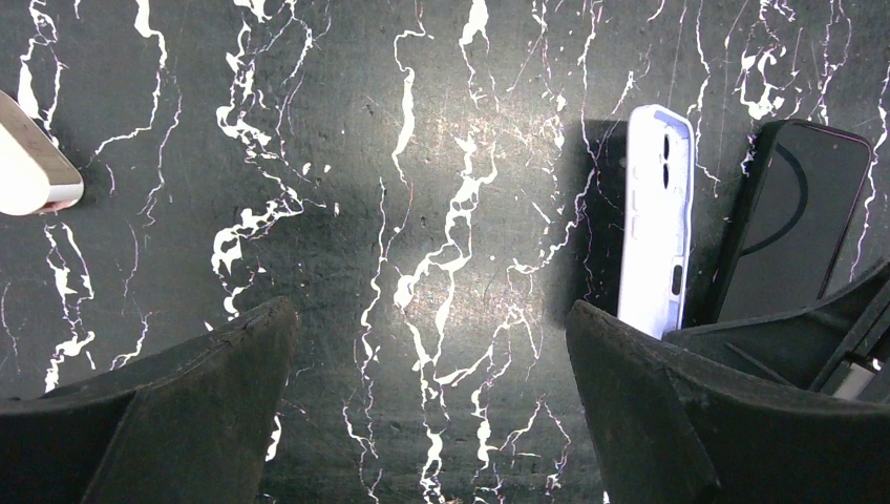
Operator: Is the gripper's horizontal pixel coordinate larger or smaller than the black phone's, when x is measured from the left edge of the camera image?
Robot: smaller
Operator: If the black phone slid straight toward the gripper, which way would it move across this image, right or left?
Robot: left
